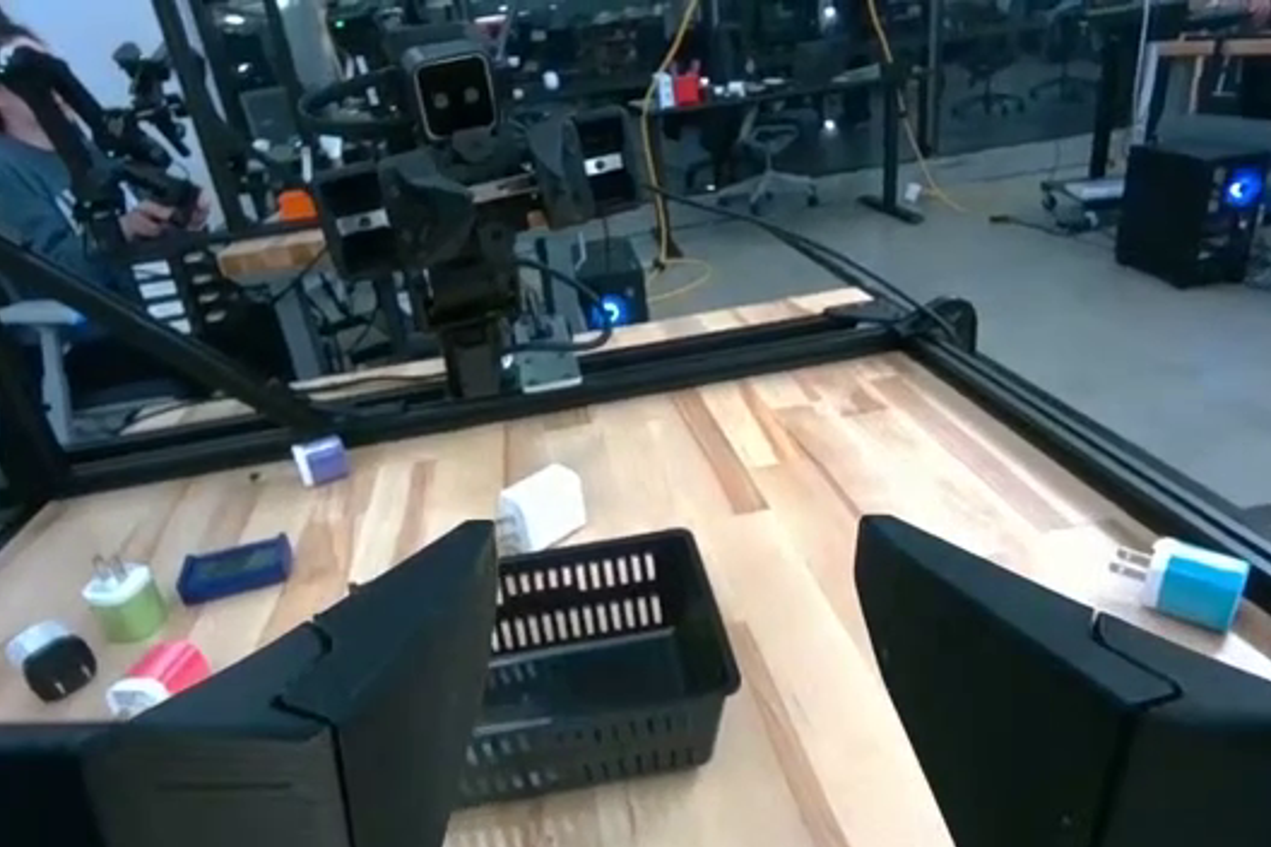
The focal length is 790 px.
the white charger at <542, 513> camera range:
473mm
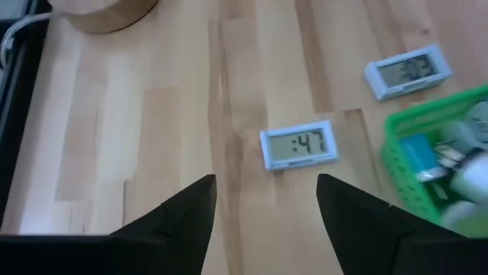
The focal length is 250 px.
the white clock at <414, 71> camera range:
220mm
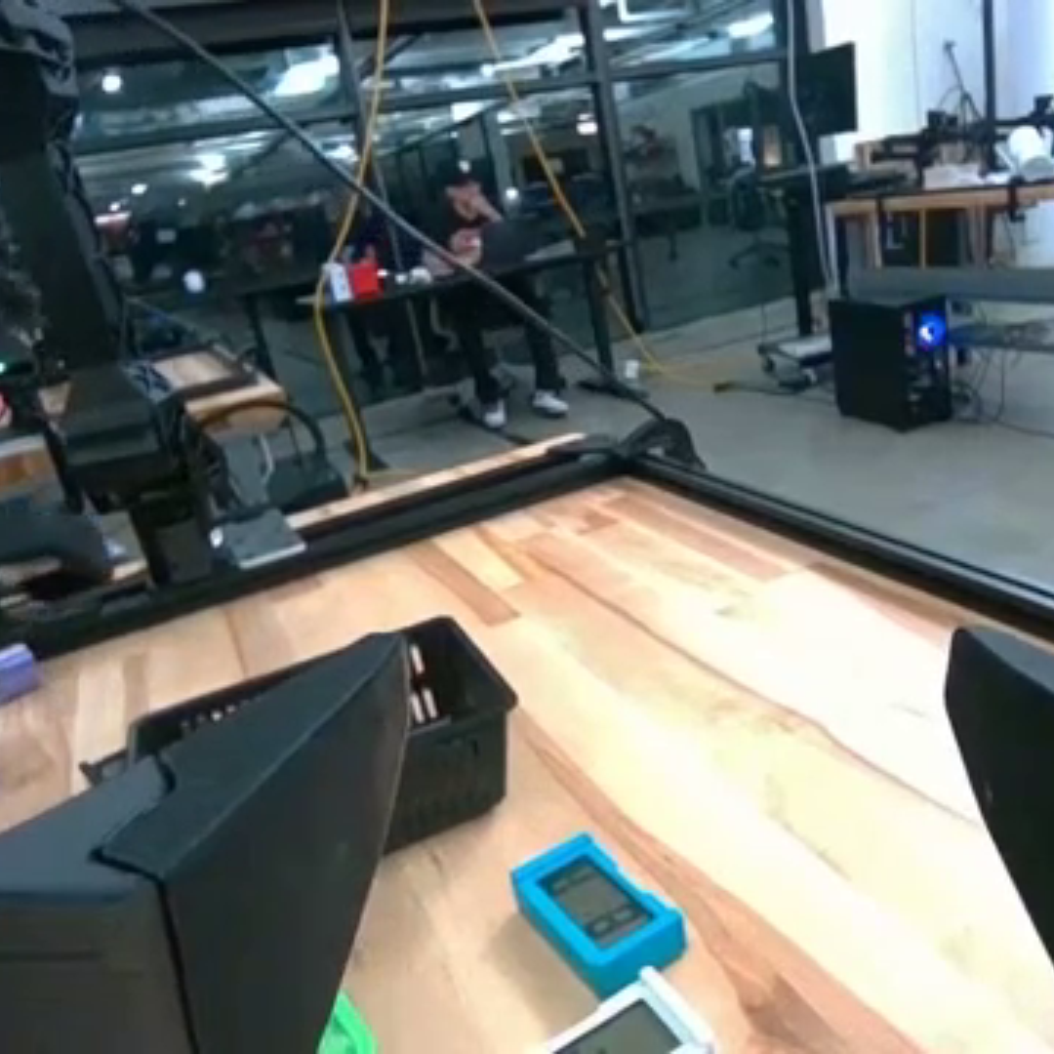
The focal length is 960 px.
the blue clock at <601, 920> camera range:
327mm
